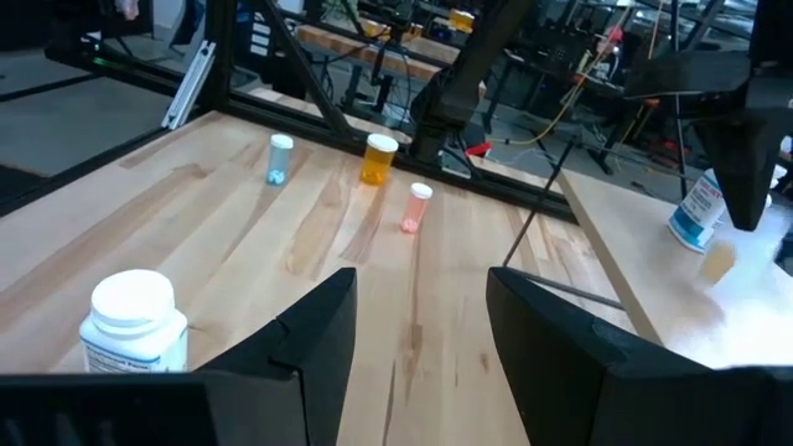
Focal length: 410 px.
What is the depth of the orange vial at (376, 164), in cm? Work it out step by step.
Actual size ≈ 7.3 cm
Endpoints: (372, 183), (384, 135)
Apparent size = √((384 - 372)² + (183 - 135)²) = 49 px
Distance from the camera = focal length × actual size / apparent size = 410 × 7.3 / 49 = 61.1 cm
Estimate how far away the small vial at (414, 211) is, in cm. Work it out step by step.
Actual size ≈ 6.4 cm
Endpoints: (408, 231), (423, 184)
Apparent size = √((423 - 408)² + (231 - 184)²) = 49 px
Distance from the camera = focal length × actual size / apparent size = 410 × 6.4 / 49 = 53.6 cm
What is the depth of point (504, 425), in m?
0.320
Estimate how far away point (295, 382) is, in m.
0.055
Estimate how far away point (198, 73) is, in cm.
62.2
